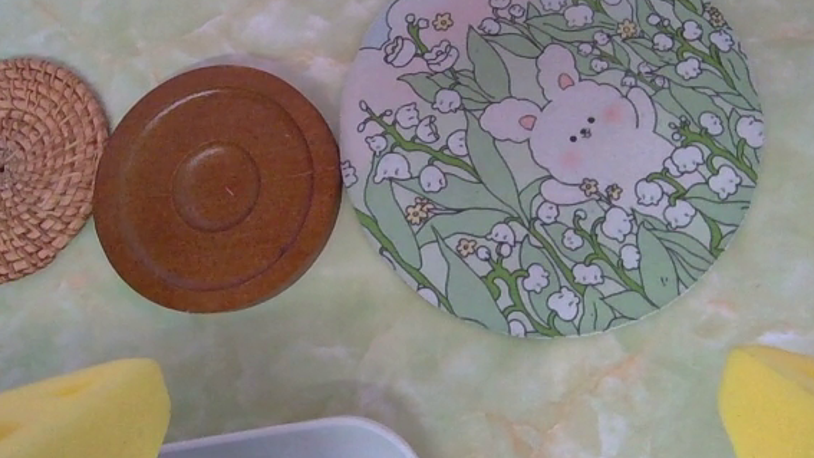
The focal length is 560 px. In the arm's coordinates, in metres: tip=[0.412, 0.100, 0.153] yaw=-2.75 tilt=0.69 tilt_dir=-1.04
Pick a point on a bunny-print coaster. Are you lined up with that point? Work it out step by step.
Bunny-print coaster: pixel (549, 132)
Where the gripper would land if it went straight down: (481, 334)
Error right in the image ≈ 0.033 m
Error up in the image ≈ 0.082 m
Image right, in the arm's axes = (cos(yaw), sin(yaw)) = (cos(-2.75), sin(-2.75)) = (-0.924, -0.382)
Image up, in the arm's axes = (-sin(yaw), cos(yaw)) = (0.382, -0.924)
Move = error right × image right + error up × image up = 0.033 × (-0.924, -0.382) + 0.082 × (0.382, -0.924) = (0.001, -0.088) m
New position = tip + move = (0.412, 0.100) + (0.001, -0.088) = (0.413, 0.012) m
Distance to move = √(0.001² + (-0.088)²) = 0.088 m
Lined up (within 0.02 m)? 0.088 ≥ 0.02, so no
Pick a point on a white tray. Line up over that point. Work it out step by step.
White tray: pixel (300, 440)
Where the gripper would land if it went straight down: (481, 334)
Error right in the image ≈ -0.070 m
Error up in the image ≈ -0.038 m
Image right, in the arm's axes = (cos(yaw), sin(yaw)) = (cos(-2.75), sin(-2.75)) = (-0.924, -0.382)
Image up, in the arm's axes = (-sin(yaw), cos(yaw)) = (0.382, -0.924)
Move = error right × image right + error up × image up = -0.070 × (-0.924, -0.382) + (-0.038) × (0.382, -0.924) = (0.050, 0.062) m
New position = tip + move = (0.412, 0.100) + (0.050, 0.062) = (0.462, 0.162) m
Distance to move = √(0.050² + 0.062²) = 0.080 m
Lined up to begin with (within 0.02 m)? 0.080 ≥ 0.02, so no
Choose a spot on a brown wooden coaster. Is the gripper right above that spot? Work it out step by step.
Brown wooden coaster: pixel (221, 188)
Where the gripper would land if it went straight down: (481, 334)
Error right in the image ≈ -0.109 m
Error up in the image ≈ 0.062 m
Image right, in the arm's axes = (cos(yaw), sin(yaw)) = (cos(-2.75), sin(-2.75)) = (-0.924, -0.382)
Image up, in the arm's axes = (-sin(yaw), cos(yaw)) = (0.382, -0.924)
Move = error right × image right + error up × image up = -0.109 × (-0.924, -0.382) + 0.062 × (0.382, -0.924) = (0.124, -0.016) m
New position = tip + move = (0.412, 0.100) + (0.124, -0.016) = (0.536, 0.084) m
Distance to move = √(0.124² + (-0.016)²) = 0.125 m
Lined up (within 0.02 m)? 0.125 ≥ 0.02, so no
